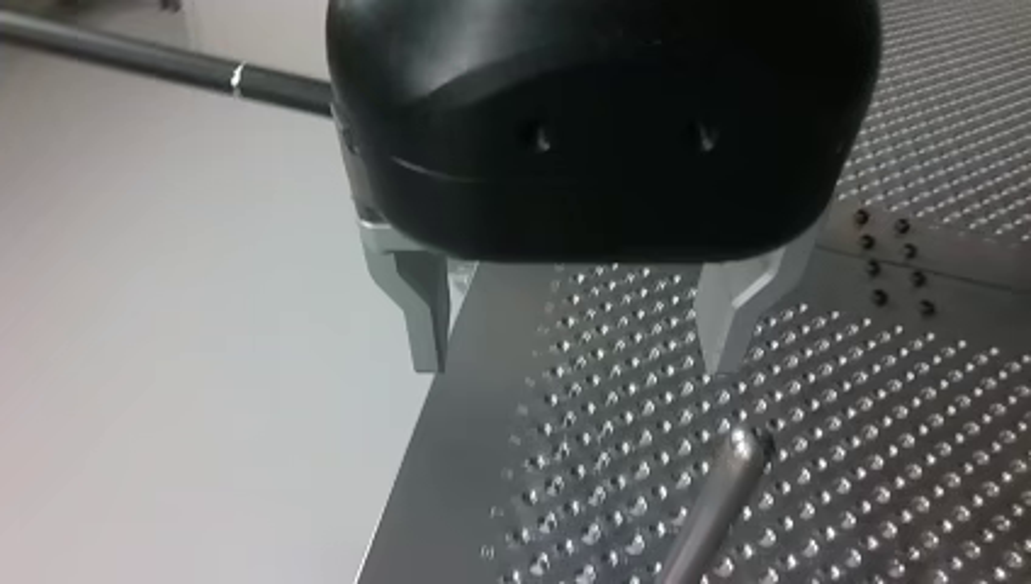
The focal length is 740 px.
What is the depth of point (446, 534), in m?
0.325
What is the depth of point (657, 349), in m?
0.422
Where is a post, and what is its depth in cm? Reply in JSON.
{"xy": [716, 500], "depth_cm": 19.3}
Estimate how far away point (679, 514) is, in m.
0.347
